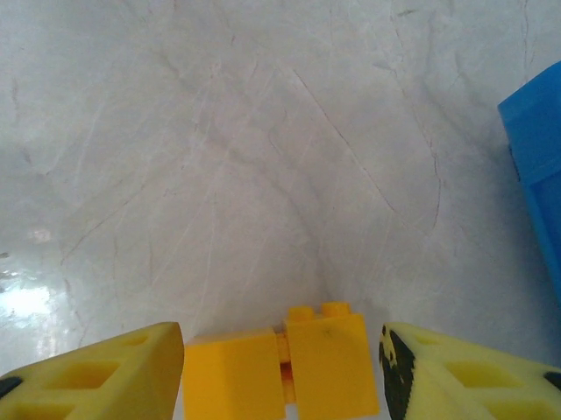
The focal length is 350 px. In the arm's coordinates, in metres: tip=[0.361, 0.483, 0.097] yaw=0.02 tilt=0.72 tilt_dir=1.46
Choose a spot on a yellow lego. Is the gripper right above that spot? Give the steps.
Yellow lego: at (314, 365)
Going straight down, the gripper lands at: (267, 325)
Gap right in the image ~ 0.018 m
Gap up in the image ~ -0.014 m
Image right, in the arm's axes = (cos(yaw), sin(yaw)) = (cos(0.02), sin(0.02)) = (1.000, 0.020)
Image up, in the arm's axes = (-sin(yaw), cos(yaw)) = (-0.020, 1.000)
Move = gap right * image right + gap up * image up = 0.018 * (1.000, 0.020) + (-0.014) * (-0.020, 1.000) = (0.018, -0.014) m
Goal = tip + move = (0.361, 0.483) + (0.018, -0.014) = (0.379, 0.469) m
Length of the move = sqrt(0.018**2 + (-0.014)**2) = 0.023 m
Lined up (within 0.02 m)? 0.023 >= 0.02, so no
